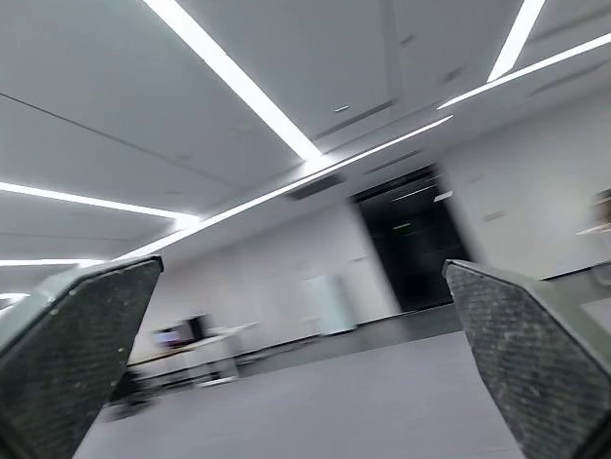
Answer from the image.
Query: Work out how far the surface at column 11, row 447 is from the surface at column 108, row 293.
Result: That's roughly 3.2 centimetres.
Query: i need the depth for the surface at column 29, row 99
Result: Approximately 181.5 centimetres.
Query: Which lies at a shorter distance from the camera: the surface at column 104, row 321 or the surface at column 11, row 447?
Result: Looks like the surface at column 11, row 447.
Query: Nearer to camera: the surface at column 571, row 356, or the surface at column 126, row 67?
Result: The surface at column 571, row 356, by the look of it.
